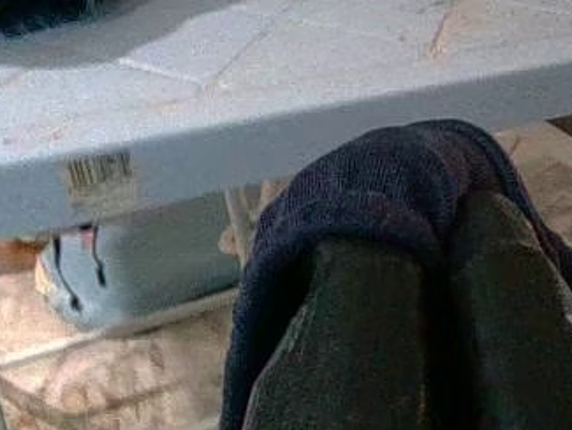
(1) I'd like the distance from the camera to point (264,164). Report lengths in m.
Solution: Roughly 0.375 m.
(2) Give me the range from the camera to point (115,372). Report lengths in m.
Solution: It's 1.176 m away.
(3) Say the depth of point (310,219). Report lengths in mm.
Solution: Maybe 76 mm.
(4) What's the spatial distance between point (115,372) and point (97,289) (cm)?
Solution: I get 18.0 cm.
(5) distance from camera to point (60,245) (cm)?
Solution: Estimated at 105.8 cm.
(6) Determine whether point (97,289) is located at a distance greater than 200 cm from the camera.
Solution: no
